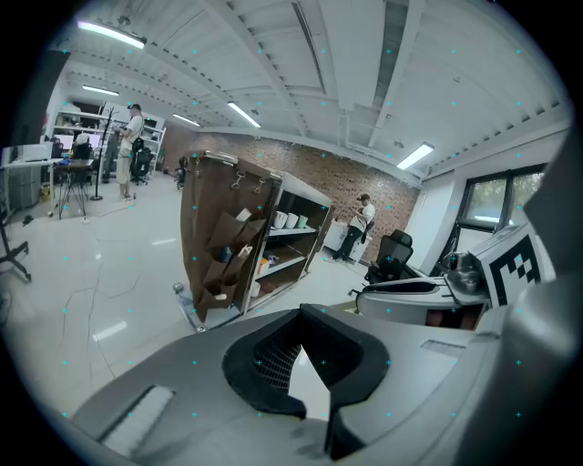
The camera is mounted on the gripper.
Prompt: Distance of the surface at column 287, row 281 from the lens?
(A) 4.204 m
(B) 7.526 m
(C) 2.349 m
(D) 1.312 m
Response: (D) 1.312 m

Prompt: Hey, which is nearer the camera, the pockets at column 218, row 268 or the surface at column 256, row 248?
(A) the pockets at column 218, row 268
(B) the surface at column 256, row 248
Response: (A) the pockets at column 218, row 268

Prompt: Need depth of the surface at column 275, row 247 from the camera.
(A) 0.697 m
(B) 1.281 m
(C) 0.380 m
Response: (B) 1.281 m

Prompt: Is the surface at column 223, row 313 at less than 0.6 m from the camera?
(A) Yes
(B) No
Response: (B) No

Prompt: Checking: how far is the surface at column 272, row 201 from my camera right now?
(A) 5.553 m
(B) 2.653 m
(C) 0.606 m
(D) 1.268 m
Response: (C) 0.606 m

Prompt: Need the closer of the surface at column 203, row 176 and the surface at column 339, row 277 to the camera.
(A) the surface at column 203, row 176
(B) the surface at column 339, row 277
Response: (A) the surface at column 203, row 176

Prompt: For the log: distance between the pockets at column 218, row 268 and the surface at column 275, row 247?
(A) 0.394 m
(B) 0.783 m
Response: (B) 0.783 m

